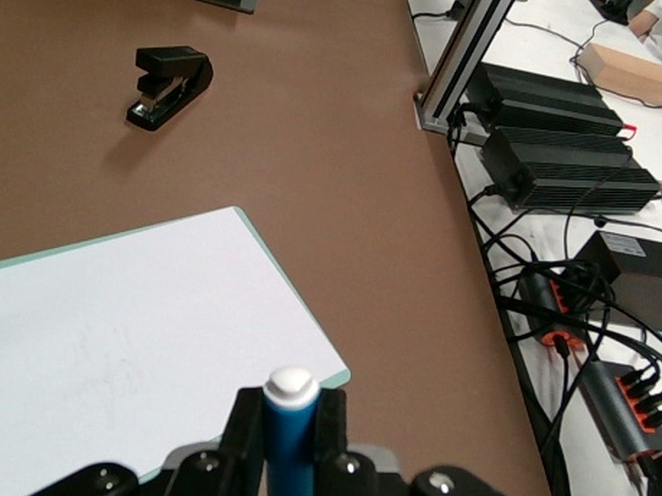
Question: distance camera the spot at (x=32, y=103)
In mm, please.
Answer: Approximately 603 millimeters.

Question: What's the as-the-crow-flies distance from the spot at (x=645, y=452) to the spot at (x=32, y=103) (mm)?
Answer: Approximately 717 millimeters.

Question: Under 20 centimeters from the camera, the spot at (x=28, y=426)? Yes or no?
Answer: No.

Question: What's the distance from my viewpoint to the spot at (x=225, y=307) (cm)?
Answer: Approximately 50.5 centimeters.

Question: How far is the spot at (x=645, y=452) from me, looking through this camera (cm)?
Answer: Approximately 52.4 centimeters.

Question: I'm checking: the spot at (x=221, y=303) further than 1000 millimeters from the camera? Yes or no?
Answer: No.

